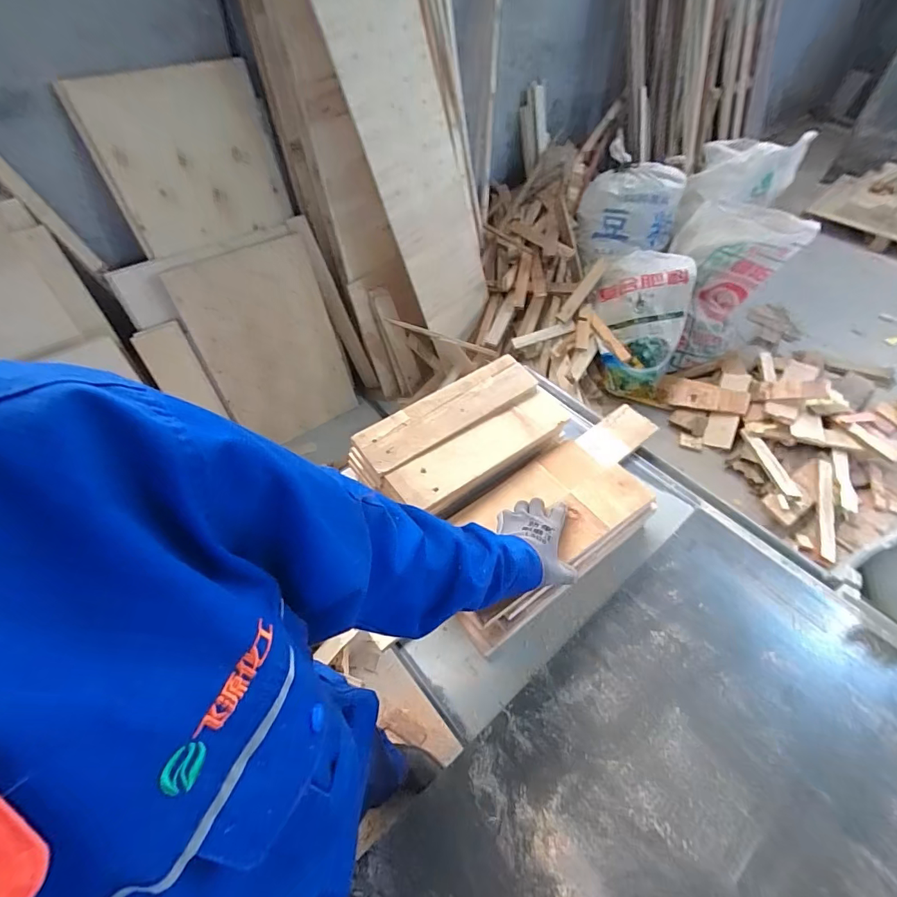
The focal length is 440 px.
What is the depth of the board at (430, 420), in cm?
79.4
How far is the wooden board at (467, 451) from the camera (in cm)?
77.3
